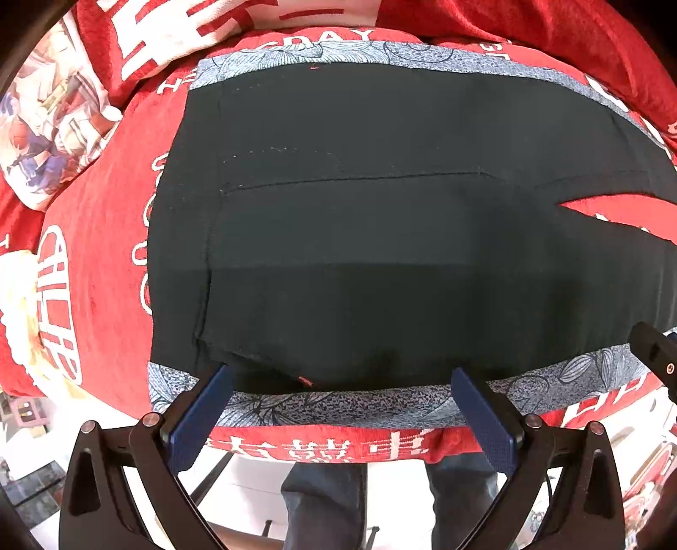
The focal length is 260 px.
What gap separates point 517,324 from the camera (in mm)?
120

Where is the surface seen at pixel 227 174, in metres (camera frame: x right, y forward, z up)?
(-0.070, 0.140, 0.070)

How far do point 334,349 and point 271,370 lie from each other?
0.036 m

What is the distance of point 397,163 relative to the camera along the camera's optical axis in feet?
0.439

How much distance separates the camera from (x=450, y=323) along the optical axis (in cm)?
12.7

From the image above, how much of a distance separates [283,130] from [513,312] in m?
0.173

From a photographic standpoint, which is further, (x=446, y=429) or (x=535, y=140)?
(x=446, y=429)

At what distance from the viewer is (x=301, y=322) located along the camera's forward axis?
0.132 metres

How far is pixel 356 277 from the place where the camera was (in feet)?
0.431

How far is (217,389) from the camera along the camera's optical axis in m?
0.092

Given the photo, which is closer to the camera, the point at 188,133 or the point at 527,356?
the point at 527,356

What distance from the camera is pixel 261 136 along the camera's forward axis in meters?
0.140

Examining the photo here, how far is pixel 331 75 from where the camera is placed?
142 millimetres

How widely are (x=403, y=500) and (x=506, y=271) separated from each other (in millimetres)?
892

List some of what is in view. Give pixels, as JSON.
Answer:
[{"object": "matching grey band", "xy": [338, 57]}]

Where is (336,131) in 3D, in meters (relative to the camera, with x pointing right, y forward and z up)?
(-0.002, 0.137, 0.095)

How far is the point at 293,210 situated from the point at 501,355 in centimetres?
14.0
